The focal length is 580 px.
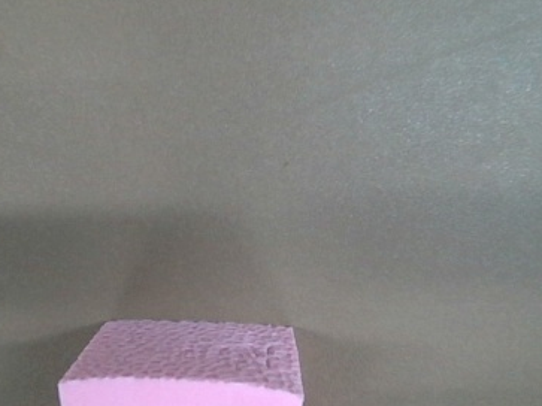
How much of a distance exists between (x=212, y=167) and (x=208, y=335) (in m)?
0.052

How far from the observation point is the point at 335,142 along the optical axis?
185mm

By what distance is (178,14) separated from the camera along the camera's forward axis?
0.593 feet

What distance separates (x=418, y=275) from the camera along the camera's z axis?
0.188 metres

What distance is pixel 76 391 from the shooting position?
0.126 metres

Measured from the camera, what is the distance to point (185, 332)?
0.552 feet

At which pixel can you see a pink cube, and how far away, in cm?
(185, 394), 12.6 cm

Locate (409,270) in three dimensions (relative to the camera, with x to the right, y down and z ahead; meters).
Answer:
(0.044, 0.022, 0.188)

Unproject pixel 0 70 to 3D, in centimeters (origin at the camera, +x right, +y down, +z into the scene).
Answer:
(-8.6, -4.2, 17.9)

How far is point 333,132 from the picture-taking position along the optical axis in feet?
0.606

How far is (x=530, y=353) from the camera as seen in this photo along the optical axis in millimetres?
191

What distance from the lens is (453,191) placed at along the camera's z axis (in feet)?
0.614

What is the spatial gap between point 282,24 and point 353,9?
0.072 ft

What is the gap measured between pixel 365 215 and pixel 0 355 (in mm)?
128
